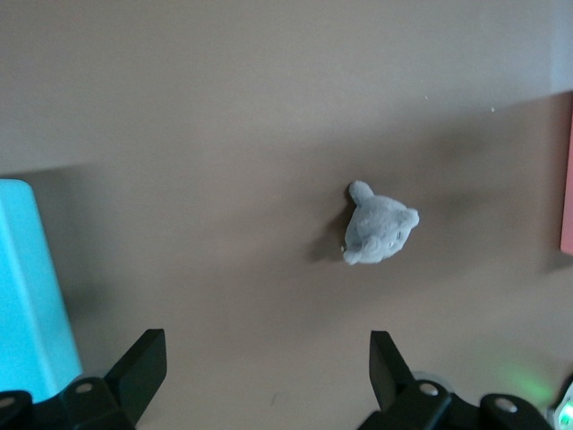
Operator: how wide the plush toy near (380,231) is (mm)? Roughly is fine.
Robot: 81 mm
Operator: What depth does the camera see the plush toy near (380,231) at (mm)? Roughly is fine.
Robot: 422 mm
